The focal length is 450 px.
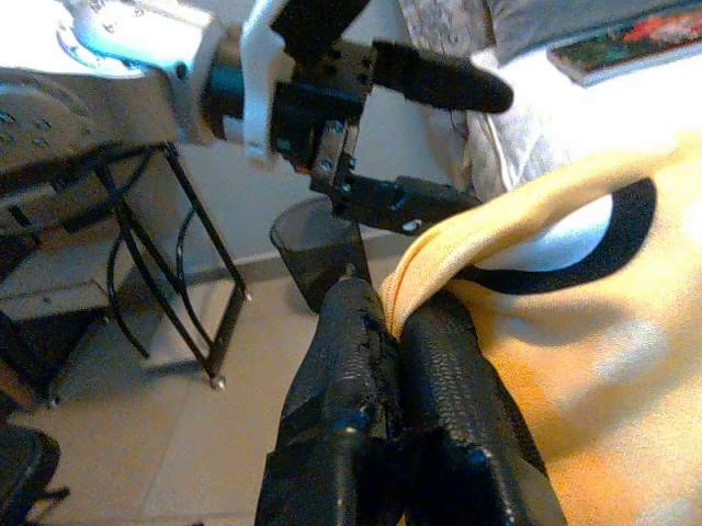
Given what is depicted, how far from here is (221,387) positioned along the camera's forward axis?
3.876ft

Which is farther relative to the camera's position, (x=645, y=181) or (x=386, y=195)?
(x=386, y=195)

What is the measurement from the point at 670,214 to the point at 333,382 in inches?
2.64

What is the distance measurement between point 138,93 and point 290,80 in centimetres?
6.0

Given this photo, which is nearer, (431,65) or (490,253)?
(490,253)

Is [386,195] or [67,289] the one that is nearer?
[386,195]

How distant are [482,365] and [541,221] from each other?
2.9 centimetres

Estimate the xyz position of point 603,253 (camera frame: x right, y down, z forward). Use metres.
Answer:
(0.046, 0.000, 0.080)

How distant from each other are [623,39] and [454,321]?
2.585 ft

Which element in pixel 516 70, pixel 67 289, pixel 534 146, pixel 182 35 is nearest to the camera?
pixel 182 35

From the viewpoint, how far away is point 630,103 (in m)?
0.555

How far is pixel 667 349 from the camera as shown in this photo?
2.86 inches

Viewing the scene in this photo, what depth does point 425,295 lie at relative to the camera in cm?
7.6

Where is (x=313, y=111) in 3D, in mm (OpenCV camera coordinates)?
(-15, -59, 182)

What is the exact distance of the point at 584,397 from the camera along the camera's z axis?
0.247 ft

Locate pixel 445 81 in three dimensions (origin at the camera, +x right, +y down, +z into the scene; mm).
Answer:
(46, -83, 212)

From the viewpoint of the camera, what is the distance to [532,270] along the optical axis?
8.1 centimetres

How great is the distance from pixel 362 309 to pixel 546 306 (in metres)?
0.033

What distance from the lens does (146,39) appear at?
6.77 inches

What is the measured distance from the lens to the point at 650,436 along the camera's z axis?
72 millimetres

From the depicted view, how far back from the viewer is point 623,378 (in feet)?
0.243

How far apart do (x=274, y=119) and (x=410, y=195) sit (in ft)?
0.213

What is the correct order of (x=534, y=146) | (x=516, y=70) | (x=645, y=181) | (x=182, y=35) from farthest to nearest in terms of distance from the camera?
1. (x=516, y=70)
2. (x=534, y=146)
3. (x=182, y=35)
4. (x=645, y=181)
